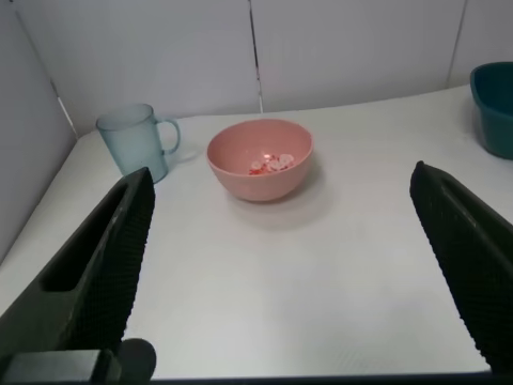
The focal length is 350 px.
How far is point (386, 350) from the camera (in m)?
0.307
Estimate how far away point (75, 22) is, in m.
0.613
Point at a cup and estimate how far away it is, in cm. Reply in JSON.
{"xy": [123, 132], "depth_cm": 47.6}
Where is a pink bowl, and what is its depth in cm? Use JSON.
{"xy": [255, 139], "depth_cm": 53.5}
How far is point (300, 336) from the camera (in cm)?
32.7
